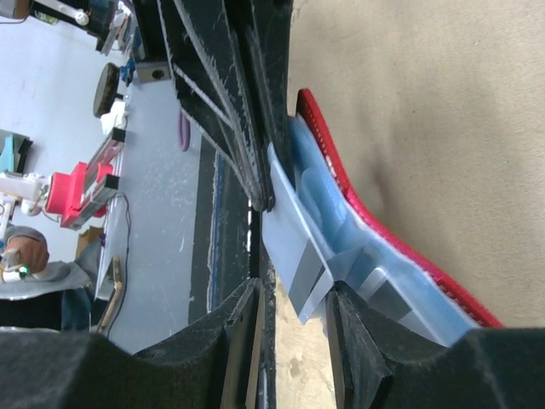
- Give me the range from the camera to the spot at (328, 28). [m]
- 0.302 meters
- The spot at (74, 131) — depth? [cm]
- 267.4 centimeters
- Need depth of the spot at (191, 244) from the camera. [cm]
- 42.9 centimeters
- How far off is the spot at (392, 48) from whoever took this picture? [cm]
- 23.8 centimeters
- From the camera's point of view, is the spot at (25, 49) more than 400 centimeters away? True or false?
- False
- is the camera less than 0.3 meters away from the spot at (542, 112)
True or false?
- True
